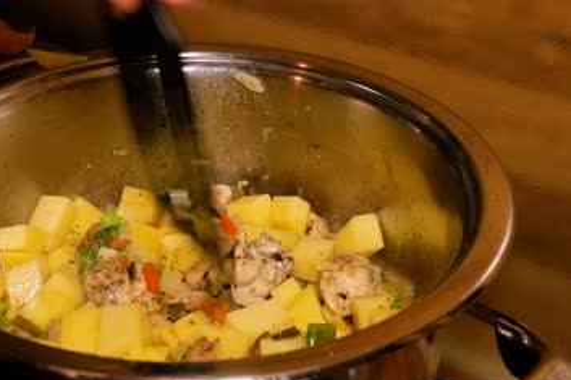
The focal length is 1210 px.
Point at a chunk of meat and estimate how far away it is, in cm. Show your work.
Position in the image: (259, 269)
Edges: (236, 303), (277, 241)
Apparent span = √((277 − 236)² + (303 − 241)²) = 74 px
True span ≈ 3.2 cm
Depth = focal length × true span ÷ apparent span = 1210 × 3.2 ÷ 74 = 52.3 cm
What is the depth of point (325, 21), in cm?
57.6
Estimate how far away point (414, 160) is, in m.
0.515
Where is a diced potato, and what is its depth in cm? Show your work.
Position in the image: (258, 319)
Edges: (225, 324), (287, 312)
Apparent span = √((287 − 225)² + (324 − 312)²) = 63 px
True span ≈ 2.6 cm
Depth = focal length × true span ÷ apparent span = 1210 × 2.6 ÷ 63 = 49.9 cm
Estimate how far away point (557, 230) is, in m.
0.550
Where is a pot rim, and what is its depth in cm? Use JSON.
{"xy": [219, 371], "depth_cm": 39.2}
